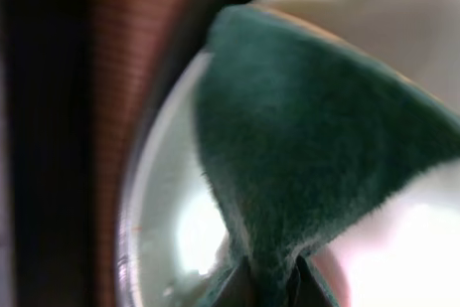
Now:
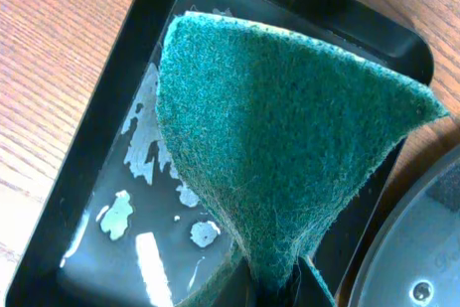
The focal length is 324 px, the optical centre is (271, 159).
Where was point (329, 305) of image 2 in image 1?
on the gripper
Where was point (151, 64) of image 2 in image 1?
out of view
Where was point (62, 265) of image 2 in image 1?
out of view
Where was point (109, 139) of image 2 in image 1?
out of view
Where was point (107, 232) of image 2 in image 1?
out of view
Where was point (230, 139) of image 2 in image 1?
moved
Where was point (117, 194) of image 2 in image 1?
out of view
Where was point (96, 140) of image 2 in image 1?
out of view
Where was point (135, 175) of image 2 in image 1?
out of view
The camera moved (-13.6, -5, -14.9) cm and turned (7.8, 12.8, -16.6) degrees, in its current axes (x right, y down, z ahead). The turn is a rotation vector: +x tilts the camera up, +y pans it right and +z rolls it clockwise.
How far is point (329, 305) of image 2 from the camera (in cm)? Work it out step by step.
Same point in image 1: it moves with the camera, so can't triangulate
Depth by eye ≈ 6.5 cm
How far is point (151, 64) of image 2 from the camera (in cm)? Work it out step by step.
Same point in image 1: out of view, so can't triangulate
Depth by eye ≈ 22.5 cm
